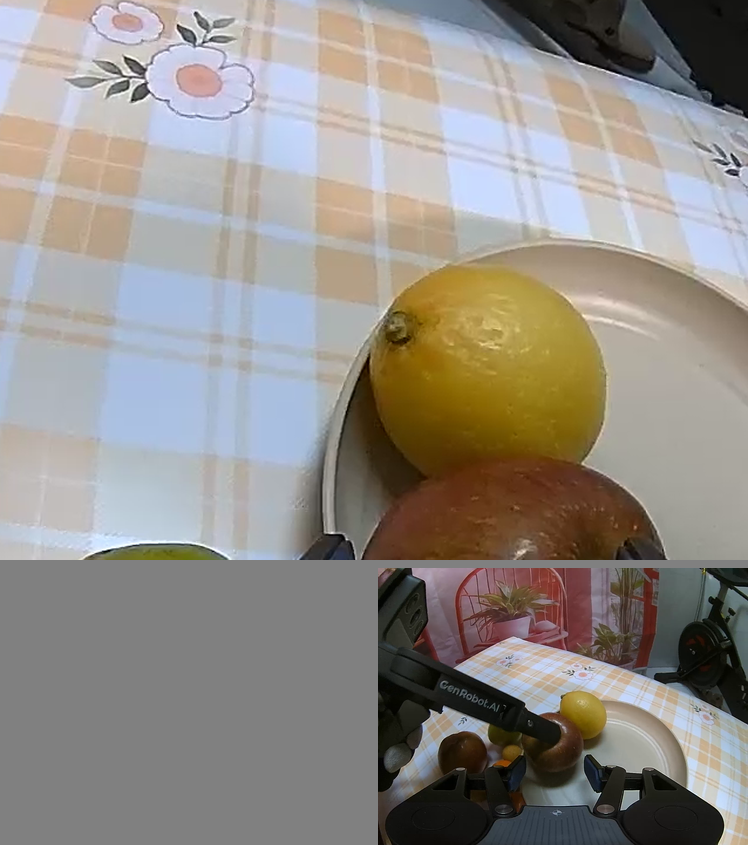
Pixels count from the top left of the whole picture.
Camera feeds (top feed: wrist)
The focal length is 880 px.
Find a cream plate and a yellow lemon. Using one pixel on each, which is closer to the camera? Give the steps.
Cream plate: pixel (744, 412), depth ≈ 29.0 cm
Yellow lemon: pixel (487, 372), depth ≈ 18.9 cm
Comparison: 18.9 < 29.0
Closer: yellow lemon
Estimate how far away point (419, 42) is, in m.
0.35
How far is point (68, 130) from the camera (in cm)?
24.4
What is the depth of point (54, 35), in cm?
26.2
